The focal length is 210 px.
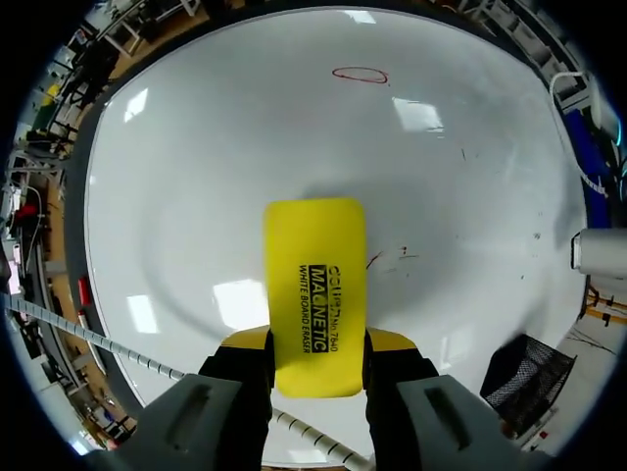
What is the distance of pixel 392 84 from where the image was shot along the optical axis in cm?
13.5

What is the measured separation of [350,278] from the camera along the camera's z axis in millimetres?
88

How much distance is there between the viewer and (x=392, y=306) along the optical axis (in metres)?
0.14

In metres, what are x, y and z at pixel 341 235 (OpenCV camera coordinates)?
(0.010, -0.002, 0.090)

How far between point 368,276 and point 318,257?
63 millimetres

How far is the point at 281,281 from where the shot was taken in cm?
8.9

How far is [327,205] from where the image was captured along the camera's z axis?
9.1 cm

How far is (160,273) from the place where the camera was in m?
0.14

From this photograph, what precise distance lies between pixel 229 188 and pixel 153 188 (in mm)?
87

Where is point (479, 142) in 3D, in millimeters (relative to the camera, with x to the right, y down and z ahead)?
(151, -92, 134)

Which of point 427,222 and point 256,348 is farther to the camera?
point 427,222

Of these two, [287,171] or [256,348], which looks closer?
[256,348]

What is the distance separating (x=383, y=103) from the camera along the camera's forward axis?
0.444 ft

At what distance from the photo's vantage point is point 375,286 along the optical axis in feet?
0.45

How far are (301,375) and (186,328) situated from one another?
0.397 feet

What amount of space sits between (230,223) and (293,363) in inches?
4.04
